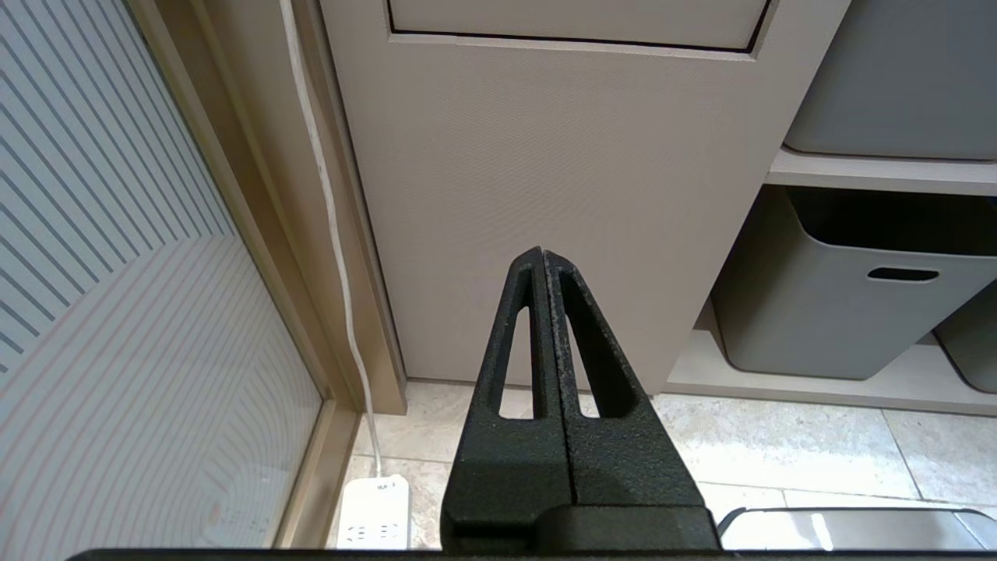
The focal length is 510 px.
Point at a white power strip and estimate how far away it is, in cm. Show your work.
Pixel: (375, 511)
Edges: (340, 512), (410, 512)
Size in the image = 410 − 340 = 70 px
True size ≈ 9.7 cm
Distance = focal length × true size ÷ size in the image = 510 × 9.7 ÷ 70 = 70.7 cm
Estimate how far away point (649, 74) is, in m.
0.430
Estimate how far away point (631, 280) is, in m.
0.632
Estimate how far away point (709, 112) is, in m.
0.452
